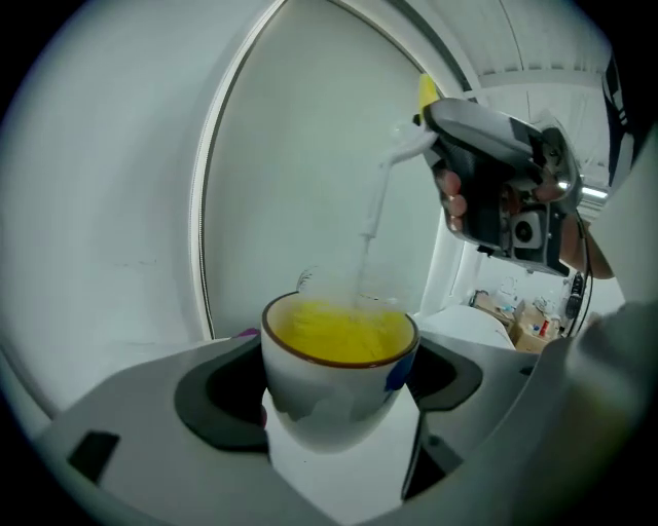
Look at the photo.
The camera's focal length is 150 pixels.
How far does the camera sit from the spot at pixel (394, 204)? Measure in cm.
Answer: 62.2 centimeters
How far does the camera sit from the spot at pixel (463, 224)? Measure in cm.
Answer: 11.1 centimeters
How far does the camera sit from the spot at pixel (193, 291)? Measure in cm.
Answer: 33.9 centimeters
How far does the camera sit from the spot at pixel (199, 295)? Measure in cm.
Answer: 36.3 centimeters
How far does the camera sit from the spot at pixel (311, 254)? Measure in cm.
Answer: 51.2 centimeters
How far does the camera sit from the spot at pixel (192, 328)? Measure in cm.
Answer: 30.0 centimeters
